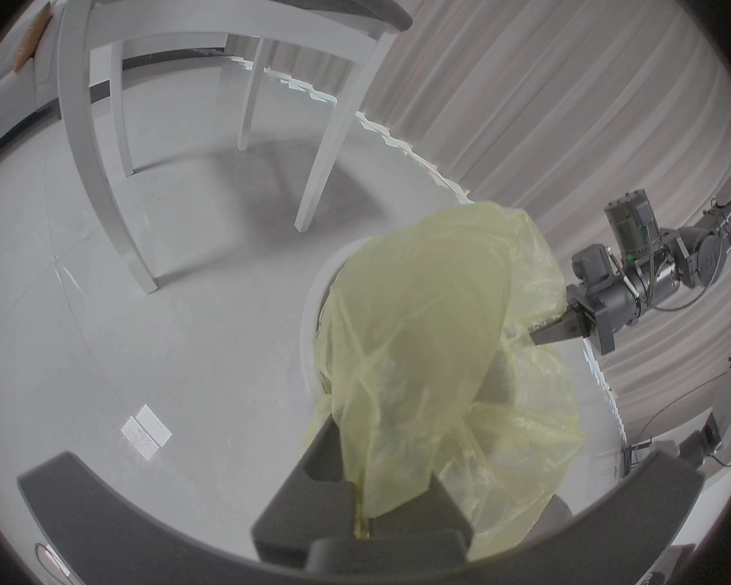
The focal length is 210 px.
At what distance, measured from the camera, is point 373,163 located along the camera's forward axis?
83.4cm

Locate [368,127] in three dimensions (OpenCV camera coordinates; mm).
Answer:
(25, -1000, 1101)

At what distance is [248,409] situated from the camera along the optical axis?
0.889 feet

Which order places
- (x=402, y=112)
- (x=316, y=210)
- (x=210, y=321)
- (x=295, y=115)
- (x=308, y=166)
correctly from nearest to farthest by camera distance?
(x=210, y=321) < (x=316, y=210) < (x=308, y=166) < (x=295, y=115) < (x=402, y=112)

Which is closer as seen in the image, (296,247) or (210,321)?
(210,321)

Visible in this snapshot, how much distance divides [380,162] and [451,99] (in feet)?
1.822

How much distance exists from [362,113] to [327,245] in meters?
1.204

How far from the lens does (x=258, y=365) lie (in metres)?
0.309

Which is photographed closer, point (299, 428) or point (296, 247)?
point (299, 428)

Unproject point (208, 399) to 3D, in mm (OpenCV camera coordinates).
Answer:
(-227, 159, 248)

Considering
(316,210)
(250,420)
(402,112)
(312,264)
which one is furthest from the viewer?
(402,112)

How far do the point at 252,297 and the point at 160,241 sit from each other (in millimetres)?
228

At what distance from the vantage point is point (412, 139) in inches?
42.43

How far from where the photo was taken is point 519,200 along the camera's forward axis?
0.973 metres

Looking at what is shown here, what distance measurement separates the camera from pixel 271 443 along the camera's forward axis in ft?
0.858

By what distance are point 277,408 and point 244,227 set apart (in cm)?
36.3

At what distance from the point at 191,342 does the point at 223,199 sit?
1.097ft

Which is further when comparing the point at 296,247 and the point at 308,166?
the point at 308,166

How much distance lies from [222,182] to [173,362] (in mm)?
436

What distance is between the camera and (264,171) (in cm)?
51.6

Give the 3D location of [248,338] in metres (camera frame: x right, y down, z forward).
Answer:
(-0.191, 0.078, 0.321)

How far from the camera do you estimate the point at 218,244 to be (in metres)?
0.364

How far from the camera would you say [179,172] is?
0.385 metres
